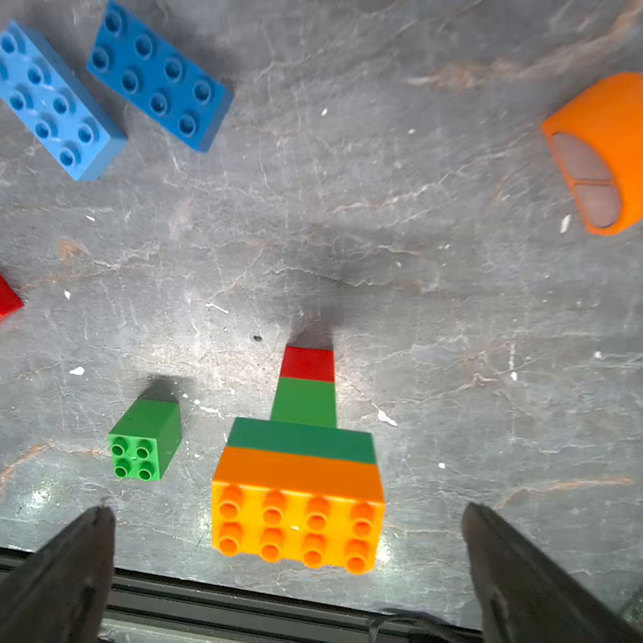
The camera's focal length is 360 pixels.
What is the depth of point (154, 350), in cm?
24.8
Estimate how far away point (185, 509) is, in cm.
29.6
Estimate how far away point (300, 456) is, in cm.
14.7
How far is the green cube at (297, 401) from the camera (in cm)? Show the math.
Physical size ≈ 3.1 cm
Endpoints: (274, 398), (335, 406)
Apparent size = √((335 − 274)² + (406 − 398)²) = 62 px
Distance from the camera = focal length × physical size / apparent size = 360 × 3.1 / 62 = 18.0 cm
